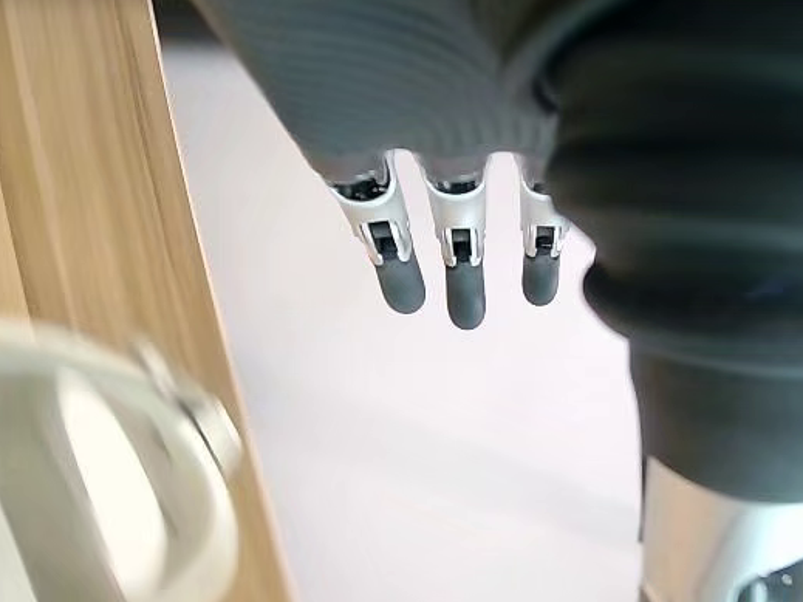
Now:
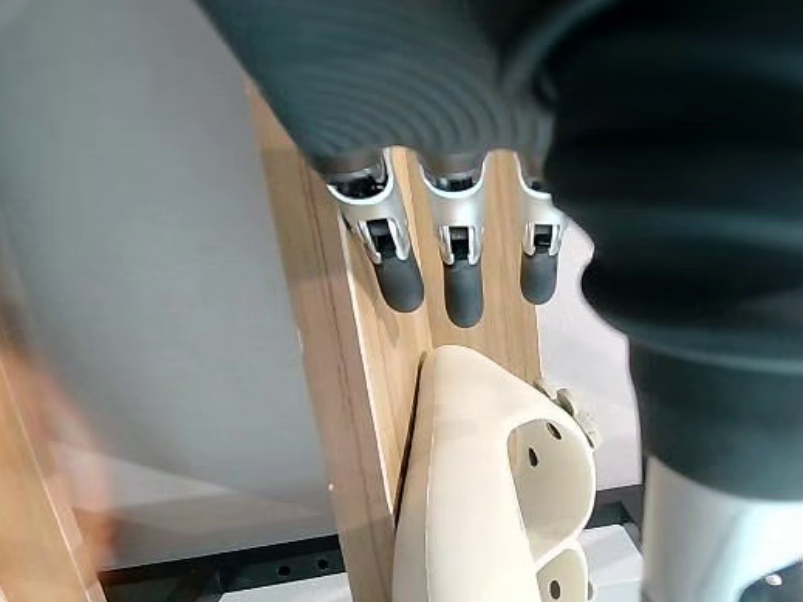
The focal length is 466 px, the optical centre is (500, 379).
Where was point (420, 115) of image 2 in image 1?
on the gripper
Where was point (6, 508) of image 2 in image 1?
out of view
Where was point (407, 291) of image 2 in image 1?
on the gripper
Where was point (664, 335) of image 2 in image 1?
on the gripper
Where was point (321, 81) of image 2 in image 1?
on the gripper
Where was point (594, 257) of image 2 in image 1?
on the gripper
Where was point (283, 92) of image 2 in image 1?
on the gripper
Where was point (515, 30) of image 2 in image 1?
on the gripper
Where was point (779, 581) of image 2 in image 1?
on the gripper
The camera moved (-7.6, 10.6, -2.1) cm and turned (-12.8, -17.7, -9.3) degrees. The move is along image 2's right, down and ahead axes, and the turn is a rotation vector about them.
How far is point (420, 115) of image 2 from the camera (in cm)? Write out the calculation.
In image 1: it moves with the camera, so can't triangulate
Depth ≈ 6.7 cm
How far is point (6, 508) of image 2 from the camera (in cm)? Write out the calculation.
In image 1: out of view, so can't triangulate
Depth ≈ 29.9 cm
